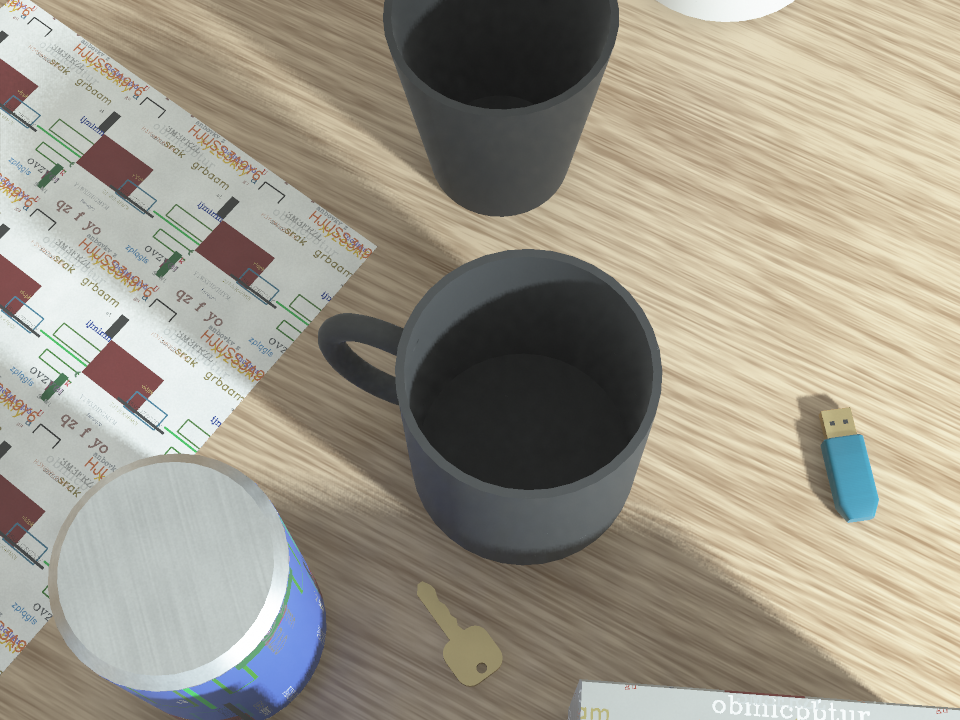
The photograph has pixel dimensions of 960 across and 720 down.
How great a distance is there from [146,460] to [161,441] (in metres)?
0.117

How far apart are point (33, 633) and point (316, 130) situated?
0.781 feet

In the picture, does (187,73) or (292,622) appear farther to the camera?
(187,73)

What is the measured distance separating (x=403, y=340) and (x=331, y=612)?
124 mm

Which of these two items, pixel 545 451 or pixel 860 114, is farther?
pixel 860 114

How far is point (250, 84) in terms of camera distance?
614mm

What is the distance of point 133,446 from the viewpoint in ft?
1.817

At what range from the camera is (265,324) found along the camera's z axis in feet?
1.877

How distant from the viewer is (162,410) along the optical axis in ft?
1.835

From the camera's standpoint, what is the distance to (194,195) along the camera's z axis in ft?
1.948

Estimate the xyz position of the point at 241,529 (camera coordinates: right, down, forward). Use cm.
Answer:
(-7.3, 5.2, 42.9)

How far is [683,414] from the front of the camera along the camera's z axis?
1.826 ft

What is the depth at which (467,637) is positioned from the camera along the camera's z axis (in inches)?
20.58

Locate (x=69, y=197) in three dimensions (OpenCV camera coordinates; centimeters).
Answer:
(-17.5, -6.9, 59.4)

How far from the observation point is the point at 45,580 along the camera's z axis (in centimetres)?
53.5

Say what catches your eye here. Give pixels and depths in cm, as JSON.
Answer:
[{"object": "mug", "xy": [516, 399], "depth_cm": 55.5}, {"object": "plug", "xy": [848, 466], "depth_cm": 53.8}]

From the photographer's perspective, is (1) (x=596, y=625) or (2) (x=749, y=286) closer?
(1) (x=596, y=625)

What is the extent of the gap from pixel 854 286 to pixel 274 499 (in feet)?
0.825
